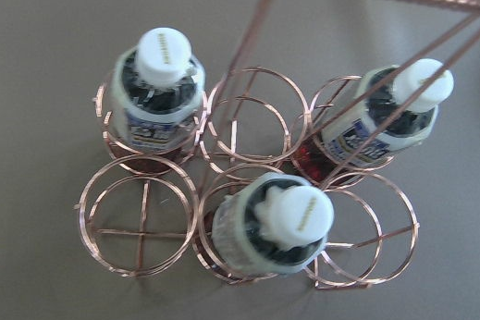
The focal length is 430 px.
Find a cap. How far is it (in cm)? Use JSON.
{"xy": [164, 52], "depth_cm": 27.2}
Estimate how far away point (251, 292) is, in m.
0.389
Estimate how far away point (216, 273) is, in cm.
38.7
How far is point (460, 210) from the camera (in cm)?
44.7
